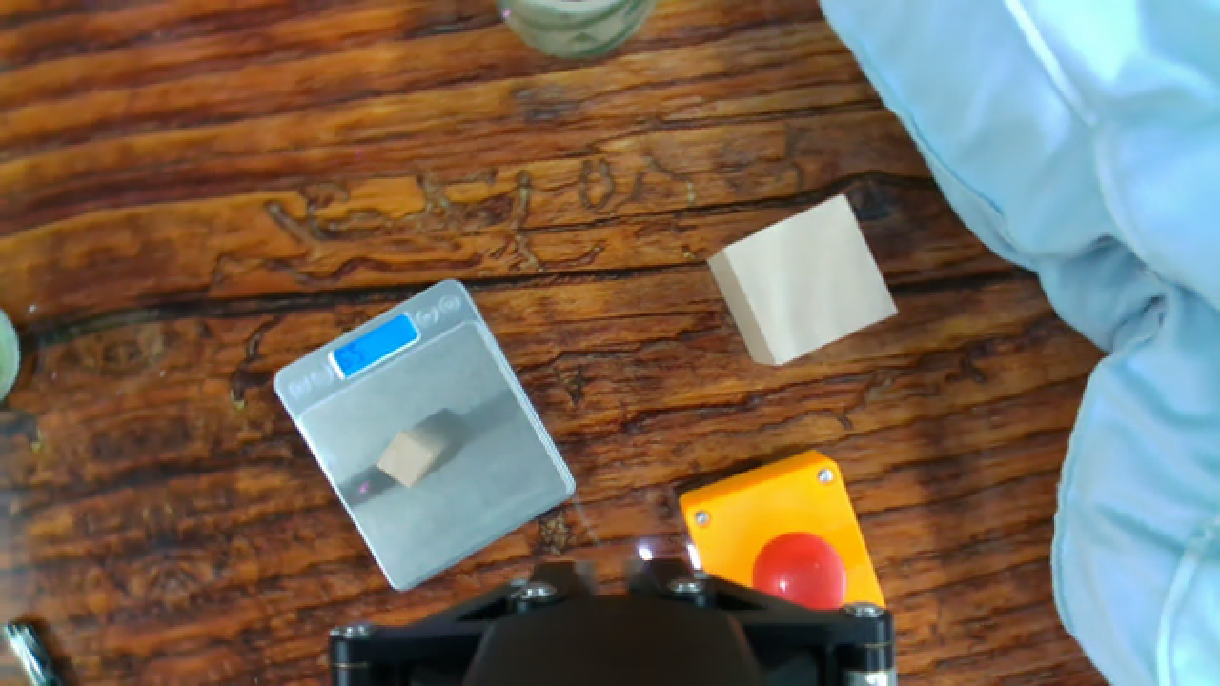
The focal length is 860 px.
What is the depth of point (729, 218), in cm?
43.4
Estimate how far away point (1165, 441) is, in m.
0.364
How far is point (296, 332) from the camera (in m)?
0.430
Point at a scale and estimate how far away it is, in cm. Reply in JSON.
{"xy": [412, 378], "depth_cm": 42.1}
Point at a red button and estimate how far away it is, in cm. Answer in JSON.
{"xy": [797, 563], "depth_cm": 35.1}
